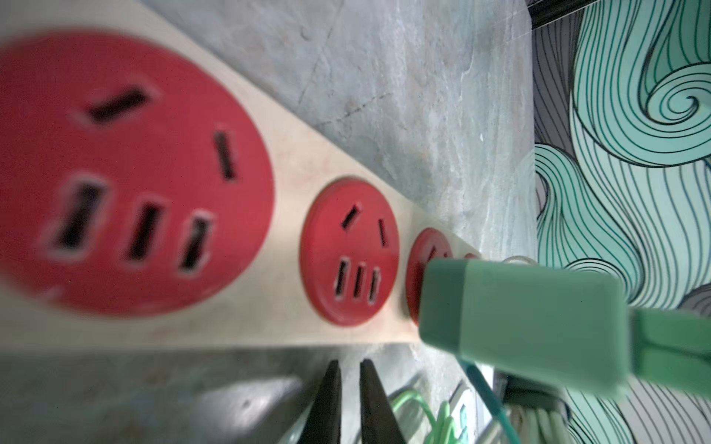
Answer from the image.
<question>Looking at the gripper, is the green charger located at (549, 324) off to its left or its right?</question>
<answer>right</answer>
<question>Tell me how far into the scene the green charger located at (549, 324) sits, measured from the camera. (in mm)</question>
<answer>66</answer>
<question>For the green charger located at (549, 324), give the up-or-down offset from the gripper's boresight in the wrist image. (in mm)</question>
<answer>up: 37</answer>
